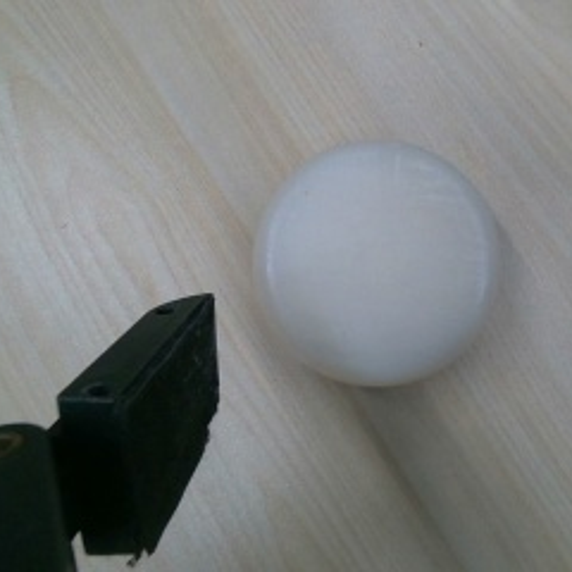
The white ball located at x=380, y=249 has a width of 62 mm.
The camera is separated from the white ball located at x=380, y=249 by 131 mm.
